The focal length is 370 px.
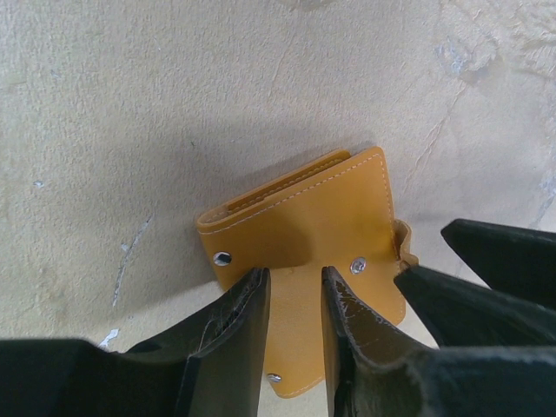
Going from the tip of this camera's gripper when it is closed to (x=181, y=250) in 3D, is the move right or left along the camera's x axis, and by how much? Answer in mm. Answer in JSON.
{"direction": "left", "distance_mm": 42}

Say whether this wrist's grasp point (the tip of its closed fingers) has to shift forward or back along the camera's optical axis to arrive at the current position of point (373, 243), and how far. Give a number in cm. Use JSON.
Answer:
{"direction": "forward", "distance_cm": 2.1}

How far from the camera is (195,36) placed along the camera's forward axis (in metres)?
0.120

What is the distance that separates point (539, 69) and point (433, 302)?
170mm

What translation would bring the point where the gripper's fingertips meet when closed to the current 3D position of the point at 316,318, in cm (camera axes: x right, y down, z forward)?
(1.1, 2.5, 2.4)

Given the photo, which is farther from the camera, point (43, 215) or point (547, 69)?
point (547, 69)

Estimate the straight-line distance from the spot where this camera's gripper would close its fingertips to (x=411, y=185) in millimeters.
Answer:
84

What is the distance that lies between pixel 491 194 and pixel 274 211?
0.527ft

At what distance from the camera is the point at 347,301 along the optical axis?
3.97 inches

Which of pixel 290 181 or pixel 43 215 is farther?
pixel 290 181

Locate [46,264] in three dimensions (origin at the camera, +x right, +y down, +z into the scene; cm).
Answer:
(-7.2, 1.8, 12.4)

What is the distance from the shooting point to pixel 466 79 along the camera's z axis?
181 millimetres

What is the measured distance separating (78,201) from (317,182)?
8.1 centimetres

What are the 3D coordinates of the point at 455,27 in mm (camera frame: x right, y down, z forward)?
(83, -84, 166)

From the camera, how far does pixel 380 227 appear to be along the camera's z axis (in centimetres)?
16.7

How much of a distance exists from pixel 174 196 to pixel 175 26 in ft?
0.178

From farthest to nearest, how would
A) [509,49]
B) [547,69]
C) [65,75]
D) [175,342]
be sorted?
[547,69] → [509,49] → [65,75] → [175,342]

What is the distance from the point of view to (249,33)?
0.415 ft

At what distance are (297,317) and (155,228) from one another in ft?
0.243

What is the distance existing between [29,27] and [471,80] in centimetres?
18.2

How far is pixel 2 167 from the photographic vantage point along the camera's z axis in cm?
11.0

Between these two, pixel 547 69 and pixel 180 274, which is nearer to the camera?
pixel 180 274

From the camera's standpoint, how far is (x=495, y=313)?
11.2 centimetres

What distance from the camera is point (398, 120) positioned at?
16.9 centimetres

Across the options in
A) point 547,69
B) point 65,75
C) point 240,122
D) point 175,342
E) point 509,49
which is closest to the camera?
point 175,342

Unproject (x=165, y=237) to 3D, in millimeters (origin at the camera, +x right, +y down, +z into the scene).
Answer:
(-40, 11, 138)

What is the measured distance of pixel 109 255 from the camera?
0.131 metres
